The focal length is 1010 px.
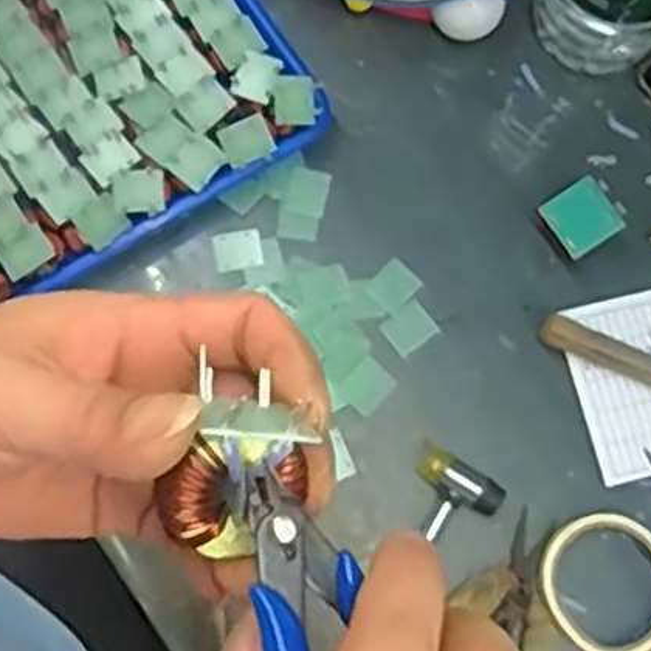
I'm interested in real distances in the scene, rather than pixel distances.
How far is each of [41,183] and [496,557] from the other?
413mm

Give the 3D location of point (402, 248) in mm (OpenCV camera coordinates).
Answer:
(59, -59, 766)

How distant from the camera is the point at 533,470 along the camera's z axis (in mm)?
725

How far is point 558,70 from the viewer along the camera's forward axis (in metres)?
0.807

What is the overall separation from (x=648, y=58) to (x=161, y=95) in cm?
38.2

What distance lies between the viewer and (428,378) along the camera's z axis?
73.7 centimetres

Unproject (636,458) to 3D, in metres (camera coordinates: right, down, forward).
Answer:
(0.223, 0.095, 0.722)

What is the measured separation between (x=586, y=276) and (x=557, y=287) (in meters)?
0.024

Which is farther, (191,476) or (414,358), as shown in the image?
(414,358)

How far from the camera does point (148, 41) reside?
2.436 feet

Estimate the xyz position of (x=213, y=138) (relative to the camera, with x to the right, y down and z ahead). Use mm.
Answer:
(-81, -136, 731)

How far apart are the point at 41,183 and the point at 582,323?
40.5 cm

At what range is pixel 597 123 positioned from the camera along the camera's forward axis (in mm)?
796

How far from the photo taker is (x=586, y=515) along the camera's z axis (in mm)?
701

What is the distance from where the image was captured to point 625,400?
2.396 feet

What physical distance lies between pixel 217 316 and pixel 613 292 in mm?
509

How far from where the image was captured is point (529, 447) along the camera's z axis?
729mm

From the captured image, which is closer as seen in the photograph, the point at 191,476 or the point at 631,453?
the point at 191,476

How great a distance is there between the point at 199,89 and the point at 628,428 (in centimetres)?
39.8

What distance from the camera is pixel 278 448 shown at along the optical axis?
275mm

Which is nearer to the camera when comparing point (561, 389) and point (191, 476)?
point (191, 476)
